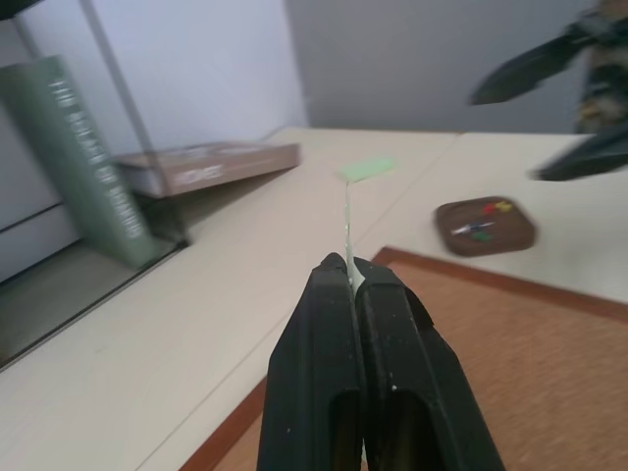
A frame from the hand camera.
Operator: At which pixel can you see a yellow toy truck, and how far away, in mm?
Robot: I don't see the yellow toy truck anywhere in the frame.
